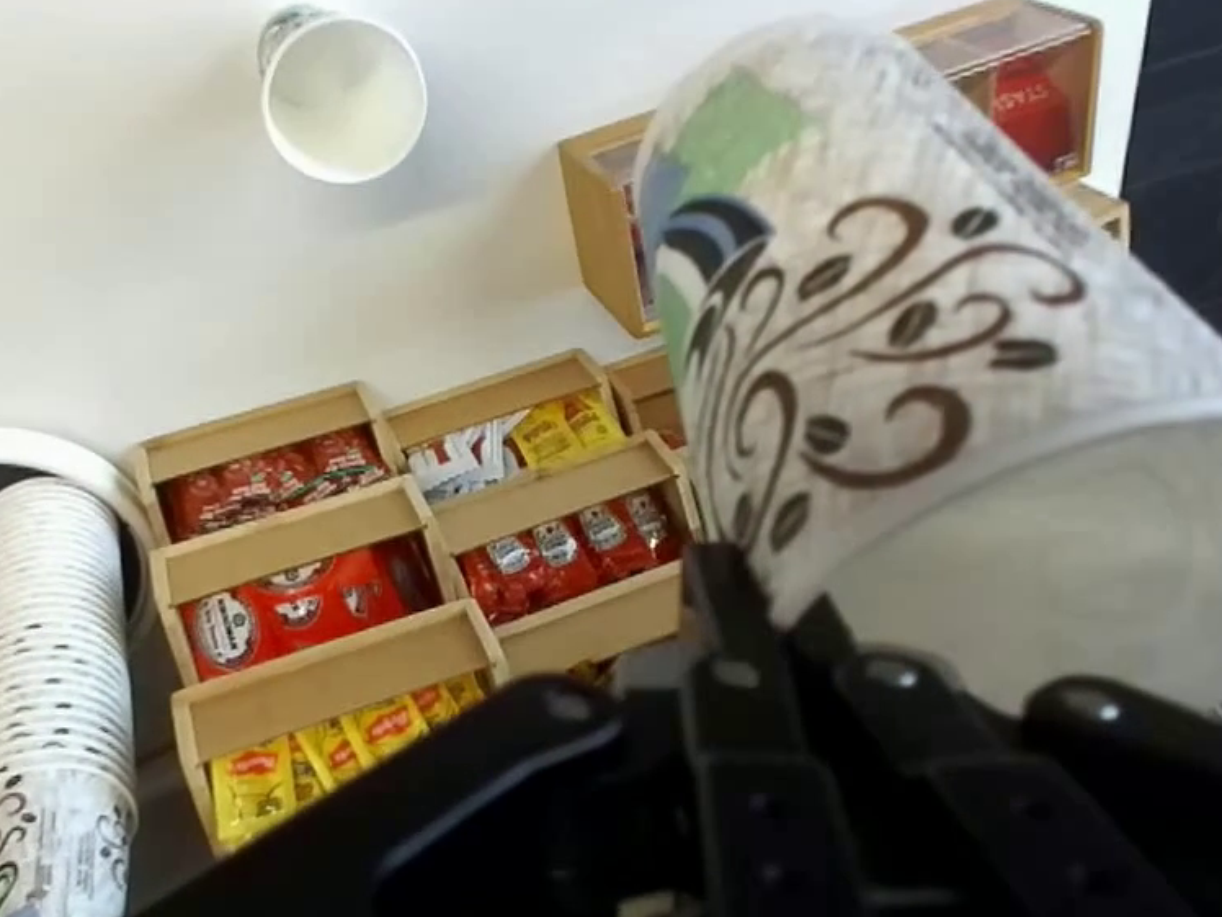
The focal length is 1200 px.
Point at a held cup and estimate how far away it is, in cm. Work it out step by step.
Pixel: (889, 288)
Endpoints: (776, 623), (1105, 235)
Size in pixels = sqrt((1105 - 776)^2 + (623 - 235)^2) = 509 px
Physical size: about 6.4 cm
Distance = focal length * physical size / size in pixels = 1200 * 6.4 / 509 = 15.1 cm
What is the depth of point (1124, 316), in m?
0.14
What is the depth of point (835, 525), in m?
0.14
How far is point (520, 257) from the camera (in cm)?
84.5
